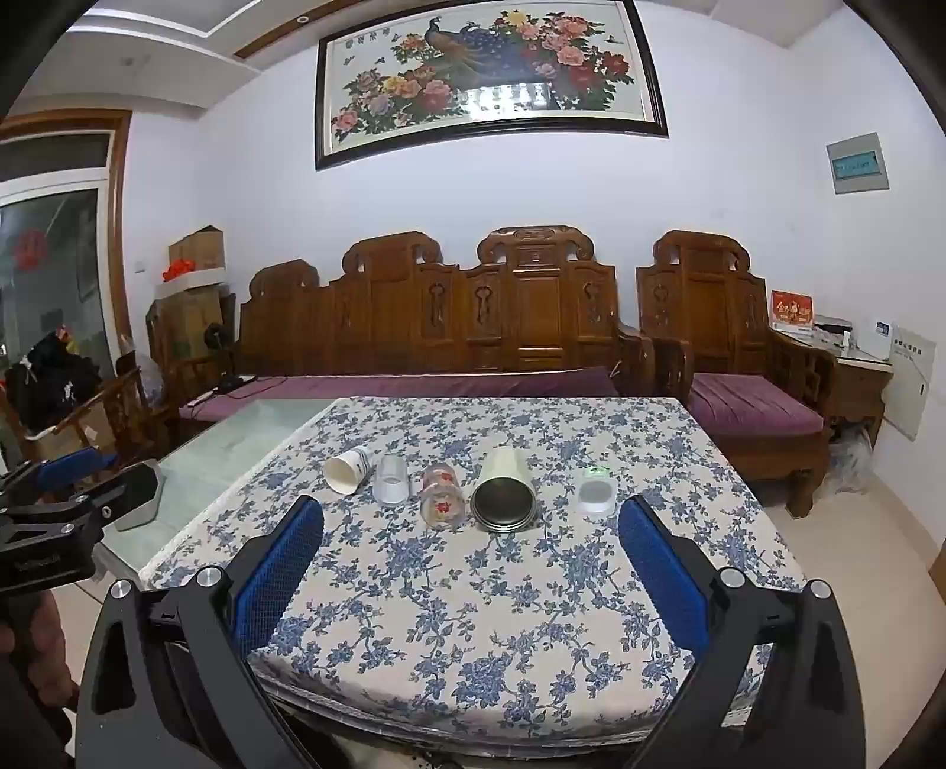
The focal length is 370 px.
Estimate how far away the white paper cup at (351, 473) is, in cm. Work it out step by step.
True size ≈ 6.7 cm
Endpoints: (342, 452), (357, 488)
Size in pixels = sqrt((357 - 342)^2 + (488 - 452)^2) = 39 px
Depth = focal length * true size / size in pixels = 370 * 6.7 / 39 = 63.6 cm
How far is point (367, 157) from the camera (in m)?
1.523
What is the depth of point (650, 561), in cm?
8.8
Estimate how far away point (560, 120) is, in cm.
129.1
